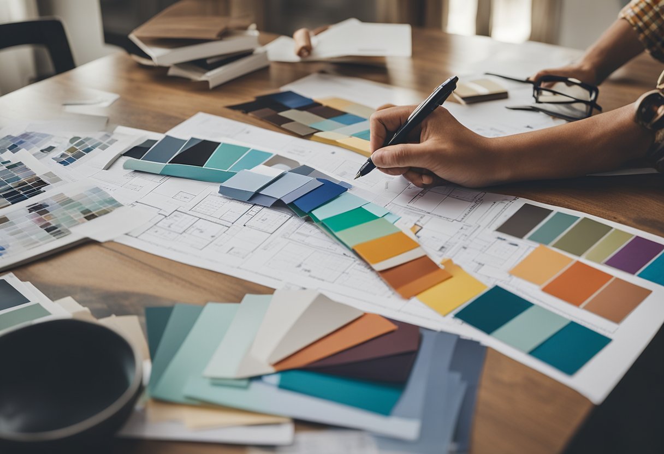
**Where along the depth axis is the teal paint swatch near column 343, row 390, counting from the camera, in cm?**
59.3 centimeters.

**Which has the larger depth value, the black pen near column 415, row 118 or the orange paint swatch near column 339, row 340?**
The black pen.

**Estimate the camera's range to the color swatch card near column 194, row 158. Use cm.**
85.1 centimeters.

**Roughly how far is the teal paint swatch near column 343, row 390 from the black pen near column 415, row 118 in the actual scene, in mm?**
305 millimeters.

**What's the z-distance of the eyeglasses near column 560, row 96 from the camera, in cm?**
97.3 centimeters.

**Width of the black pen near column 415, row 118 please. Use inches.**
0.4 inches.

